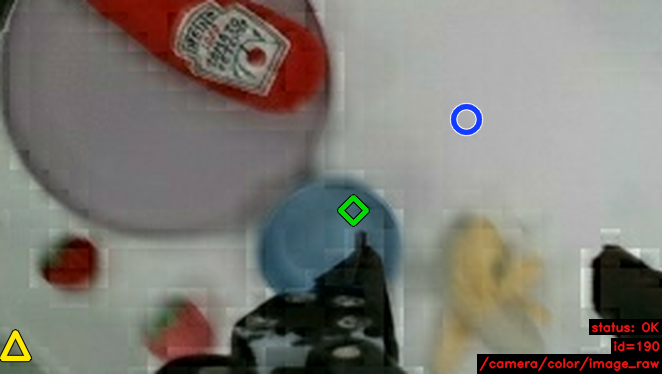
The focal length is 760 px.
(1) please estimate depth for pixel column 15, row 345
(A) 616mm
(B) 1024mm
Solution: A
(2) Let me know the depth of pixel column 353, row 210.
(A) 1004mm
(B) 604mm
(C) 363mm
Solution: B
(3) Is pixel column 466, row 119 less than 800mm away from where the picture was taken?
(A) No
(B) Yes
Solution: B
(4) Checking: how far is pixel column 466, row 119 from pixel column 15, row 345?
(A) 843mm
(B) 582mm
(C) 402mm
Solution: C
